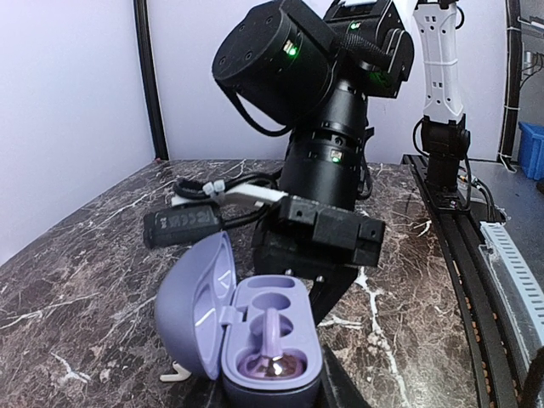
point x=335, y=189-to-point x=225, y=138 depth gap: 64 centimeters.
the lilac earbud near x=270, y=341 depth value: 7 centimeters.
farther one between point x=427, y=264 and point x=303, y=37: Point x=427, y=264.
